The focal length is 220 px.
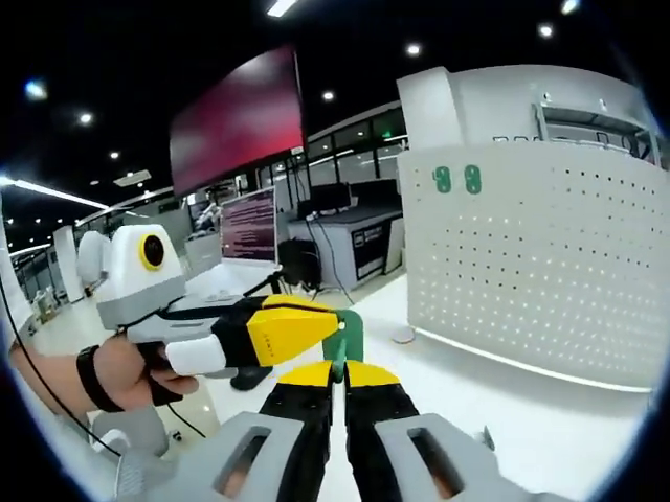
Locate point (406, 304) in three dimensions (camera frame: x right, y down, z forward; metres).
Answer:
(0.184, 0.125, 0.569)

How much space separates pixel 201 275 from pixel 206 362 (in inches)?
30.68

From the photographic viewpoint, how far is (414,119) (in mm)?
2224

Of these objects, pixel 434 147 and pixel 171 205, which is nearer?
pixel 434 147

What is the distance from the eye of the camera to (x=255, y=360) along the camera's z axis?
0.324 feet

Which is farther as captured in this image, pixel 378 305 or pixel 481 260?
pixel 378 305

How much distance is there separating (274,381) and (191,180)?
67.3 cm

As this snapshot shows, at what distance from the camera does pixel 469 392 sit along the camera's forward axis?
263 mm

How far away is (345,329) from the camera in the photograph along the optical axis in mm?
123

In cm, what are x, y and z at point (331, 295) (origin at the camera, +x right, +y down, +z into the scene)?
(-7.7, 39.7, 235.9)

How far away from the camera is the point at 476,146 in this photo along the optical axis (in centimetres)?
24.9

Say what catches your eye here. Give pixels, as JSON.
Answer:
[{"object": "board", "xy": [534, 272]}]

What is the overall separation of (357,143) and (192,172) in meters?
3.785

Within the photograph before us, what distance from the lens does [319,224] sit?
8.055ft

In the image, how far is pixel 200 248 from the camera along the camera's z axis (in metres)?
3.477

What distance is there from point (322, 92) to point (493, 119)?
2.500 metres

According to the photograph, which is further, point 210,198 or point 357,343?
point 210,198

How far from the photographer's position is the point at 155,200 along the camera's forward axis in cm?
410.6
